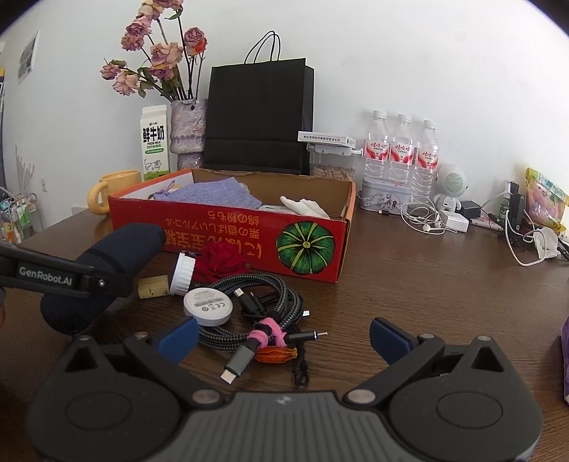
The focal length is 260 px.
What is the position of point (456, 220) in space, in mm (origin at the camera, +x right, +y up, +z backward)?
(357, 75, -467)

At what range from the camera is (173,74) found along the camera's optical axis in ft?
1.614

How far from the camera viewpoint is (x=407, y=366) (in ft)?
0.220

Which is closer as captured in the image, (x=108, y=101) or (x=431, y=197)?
(x=431, y=197)

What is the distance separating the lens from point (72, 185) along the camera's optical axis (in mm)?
995

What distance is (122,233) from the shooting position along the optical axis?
0.211m

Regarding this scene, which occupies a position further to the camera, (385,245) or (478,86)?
(478,86)

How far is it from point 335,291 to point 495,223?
0.573m

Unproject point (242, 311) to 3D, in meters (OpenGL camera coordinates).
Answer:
(-0.035, -0.045, -0.214)

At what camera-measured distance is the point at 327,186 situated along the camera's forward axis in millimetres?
451

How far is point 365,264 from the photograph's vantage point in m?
0.322

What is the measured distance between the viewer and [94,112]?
791mm

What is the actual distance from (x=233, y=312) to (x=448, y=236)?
1.415ft

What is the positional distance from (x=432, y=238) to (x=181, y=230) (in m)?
0.410

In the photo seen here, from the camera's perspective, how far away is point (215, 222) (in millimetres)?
278

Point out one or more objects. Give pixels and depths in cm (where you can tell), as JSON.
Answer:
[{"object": "white round puck", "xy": [208, 305], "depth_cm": 20.3}, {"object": "white cap", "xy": [181, 273], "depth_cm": 22.6}, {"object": "red cardboard box", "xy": [227, 231], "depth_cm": 28.0}, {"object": "cork block", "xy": [153, 286], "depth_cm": 23.3}, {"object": "coiled braided cable", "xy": [270, 288]}, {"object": "case", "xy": [117, 248], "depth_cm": 19.6}]

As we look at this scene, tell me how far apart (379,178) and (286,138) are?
0.761 feet

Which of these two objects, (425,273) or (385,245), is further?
(385,245)
